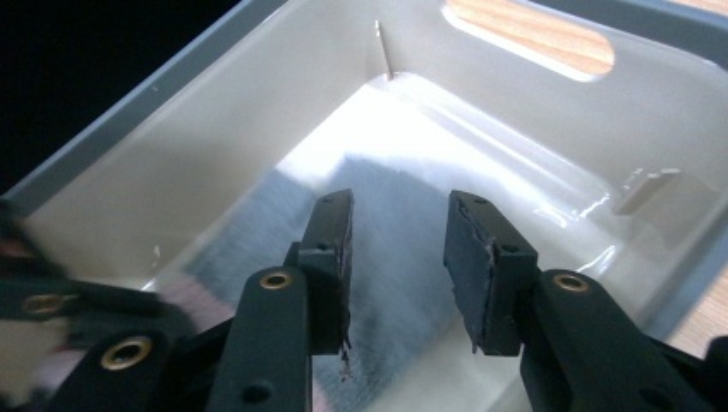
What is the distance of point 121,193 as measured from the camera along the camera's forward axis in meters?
0.178

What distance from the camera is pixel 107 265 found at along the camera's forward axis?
7.61 inches

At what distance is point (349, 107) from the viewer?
0.791 ft

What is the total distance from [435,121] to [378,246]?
8.3 cm

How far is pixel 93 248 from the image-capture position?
183 millimetres

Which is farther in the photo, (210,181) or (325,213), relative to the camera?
(210,181)

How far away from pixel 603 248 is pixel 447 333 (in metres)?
0.082

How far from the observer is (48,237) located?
16.7 cm

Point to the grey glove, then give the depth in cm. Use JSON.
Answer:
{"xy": [395, 258], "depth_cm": 18.9}

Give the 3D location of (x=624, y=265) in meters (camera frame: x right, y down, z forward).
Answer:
(0.116, 0.027, 0.165)

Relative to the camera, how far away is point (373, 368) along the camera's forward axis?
168 mm

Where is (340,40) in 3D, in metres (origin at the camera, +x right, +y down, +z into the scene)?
(-0.013, -0.096, 0.215)

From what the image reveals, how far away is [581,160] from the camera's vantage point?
0.182 m

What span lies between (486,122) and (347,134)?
82 mm

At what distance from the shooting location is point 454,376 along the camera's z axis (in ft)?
0.526

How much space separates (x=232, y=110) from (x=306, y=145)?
54mm

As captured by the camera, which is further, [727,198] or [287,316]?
[727,198]

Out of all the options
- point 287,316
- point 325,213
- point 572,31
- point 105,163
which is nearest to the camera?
point 287,316
